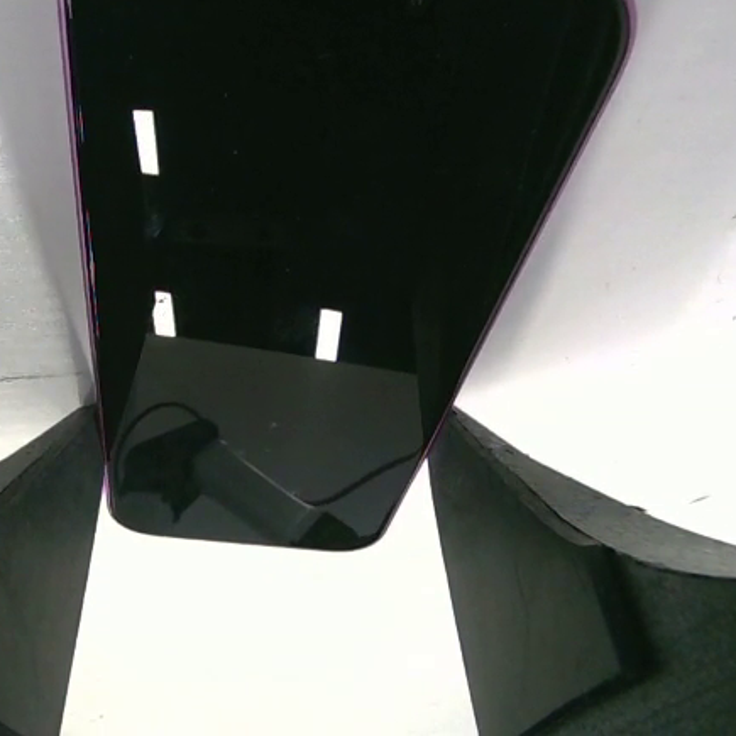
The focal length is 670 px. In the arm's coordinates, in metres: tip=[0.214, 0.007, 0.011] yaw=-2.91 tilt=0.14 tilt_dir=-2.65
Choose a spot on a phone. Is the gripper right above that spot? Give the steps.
Phone: pixel (334, 119)
Going straight down, the gripper lands at: (269, 417)
Gap right in the picture ≈ 0.009 m
Gap up in the picture ≈ 0.076 m
Picture right, in the arm's axes = (cos(yaw), sin(yaw)) = (cos(-2.91), sin(-2.91)) = (-0.973, -0.230)
Picture up, in the arm's axes = (-sin(yaw), cos(yaw)) = (0.230, -0.973)
Move = gap right × picture right + gap up × picture up = 0.009 × (-0.973, -0.230) + 0.076 × (0.230, -0.973) = (0.009, -0.076) m
Goal = tip + move = (0.214, 0.007) + (0.009, -0.076) = (0.223, -0.069) m
Distance to move = √(0.009² + (-0.076)²) = 0.077 m
Lined up (within 0.02 m)? 0.077 ≥ 0.02, so no
